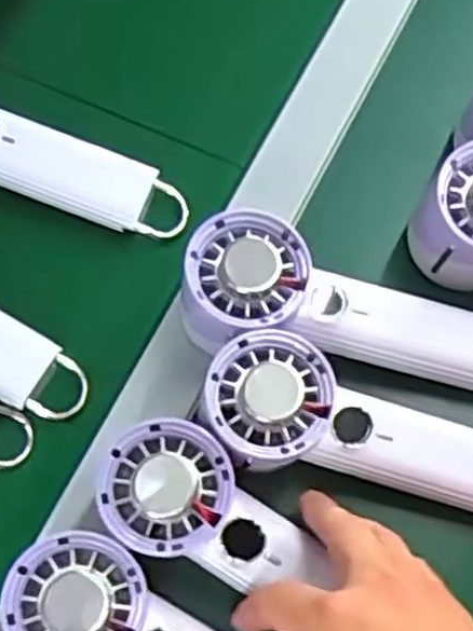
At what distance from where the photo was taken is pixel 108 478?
37.1 centimetres

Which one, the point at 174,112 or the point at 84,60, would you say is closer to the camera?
the point at 84,60

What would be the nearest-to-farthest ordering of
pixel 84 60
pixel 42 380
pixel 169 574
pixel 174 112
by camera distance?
1. pixel 169 574
2. pixel 42 380
3. pixel 84 60
4. pixel 174 112

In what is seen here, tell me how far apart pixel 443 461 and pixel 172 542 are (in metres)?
0.141

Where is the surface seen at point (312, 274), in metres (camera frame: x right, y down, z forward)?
(0.041, -0.020, 0.427)

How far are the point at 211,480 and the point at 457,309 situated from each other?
0.167m

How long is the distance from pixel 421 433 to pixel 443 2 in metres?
0.452

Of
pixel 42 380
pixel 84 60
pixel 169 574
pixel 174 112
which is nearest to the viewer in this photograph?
pixel 169 574

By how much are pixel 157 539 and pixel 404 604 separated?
0.124 meters

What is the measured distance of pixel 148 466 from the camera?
37.1 centimetres

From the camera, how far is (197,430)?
0.378 m

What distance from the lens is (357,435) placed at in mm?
395

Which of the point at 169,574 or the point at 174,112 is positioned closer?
the point at 169,574

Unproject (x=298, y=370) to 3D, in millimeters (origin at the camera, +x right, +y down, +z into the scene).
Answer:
(31, 28, 391)

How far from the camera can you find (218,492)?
375 mm

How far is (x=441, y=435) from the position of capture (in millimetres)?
398

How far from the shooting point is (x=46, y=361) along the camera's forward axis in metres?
0.443

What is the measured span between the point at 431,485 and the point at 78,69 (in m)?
0.759

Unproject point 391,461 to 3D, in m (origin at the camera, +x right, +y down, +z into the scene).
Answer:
(0.078, 0.074, 0.394)

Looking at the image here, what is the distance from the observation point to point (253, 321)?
40.1cm

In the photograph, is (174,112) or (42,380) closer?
(42,380)

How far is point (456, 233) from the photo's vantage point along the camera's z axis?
41.3 cm

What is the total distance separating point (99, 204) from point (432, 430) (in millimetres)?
230
